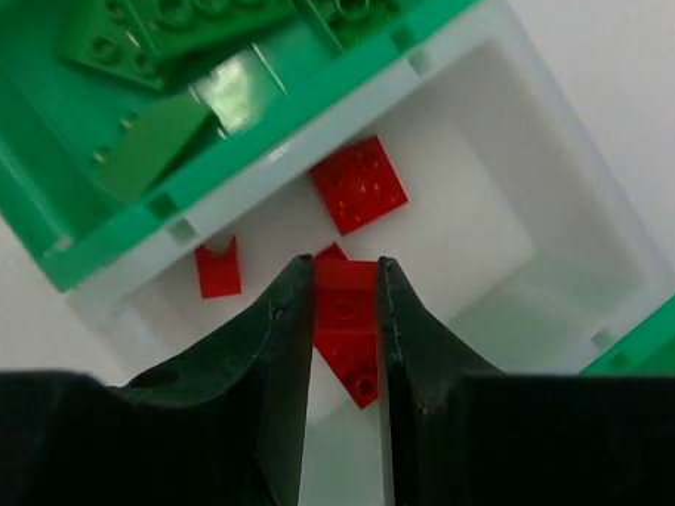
Suppose a toss meant for the green brick @ column 213, row 0 hit the red lego @ column 358, row 185 instead. Did it go wide to the left or right of the target, as seen by the camera?
=> Right.
If we cropped this photo down to only its left half, would the green brick @ column 213, row 0 still be in it?
=> Yes.
If pixel rows were numbered from the bottom of the photo upward, which of the green brick @ column 213, row 0 or the red lego @ column 358, row 185 would sit on a lower-numbered row?
=> The red lego.
